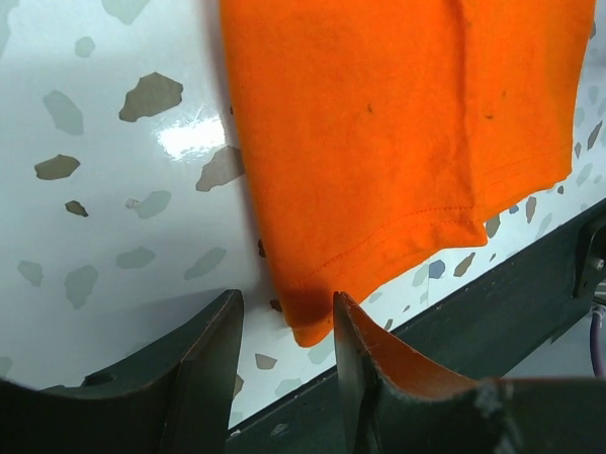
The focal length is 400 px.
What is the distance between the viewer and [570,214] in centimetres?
29.1

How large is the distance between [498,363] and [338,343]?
0.242 metres

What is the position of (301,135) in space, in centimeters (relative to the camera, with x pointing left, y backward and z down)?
(0.0, -13.5, -3.1)

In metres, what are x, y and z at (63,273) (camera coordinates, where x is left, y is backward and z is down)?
(0.070, -0.115, 0.014)

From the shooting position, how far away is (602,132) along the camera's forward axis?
27.4 cm

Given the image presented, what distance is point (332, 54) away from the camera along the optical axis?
13.3 cm

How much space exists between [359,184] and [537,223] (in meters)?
0.179

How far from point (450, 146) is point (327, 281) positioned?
0.278 feet

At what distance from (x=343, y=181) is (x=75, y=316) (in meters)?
0.101

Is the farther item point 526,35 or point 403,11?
point 526,35

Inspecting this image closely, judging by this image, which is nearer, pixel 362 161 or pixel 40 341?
pixel 40 341

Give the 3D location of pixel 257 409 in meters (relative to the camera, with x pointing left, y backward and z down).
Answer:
(0.021, -0.179, 0.083)

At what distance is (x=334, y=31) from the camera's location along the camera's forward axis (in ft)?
0.430

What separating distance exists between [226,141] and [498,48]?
13.6 centimetres

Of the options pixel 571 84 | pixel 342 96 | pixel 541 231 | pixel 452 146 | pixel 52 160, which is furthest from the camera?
pixel 541 231

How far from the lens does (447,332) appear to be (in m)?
0.247

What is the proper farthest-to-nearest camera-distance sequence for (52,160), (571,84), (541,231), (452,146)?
(541,231)
(571,84)
(452,146)
(52,160)

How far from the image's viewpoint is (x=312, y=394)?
194 mm

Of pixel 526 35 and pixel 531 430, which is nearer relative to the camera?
pixel 531 430

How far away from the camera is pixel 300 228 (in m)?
0.144

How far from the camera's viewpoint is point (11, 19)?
0.091 m

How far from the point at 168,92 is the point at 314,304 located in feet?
0.302

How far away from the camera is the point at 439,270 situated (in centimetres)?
22.1
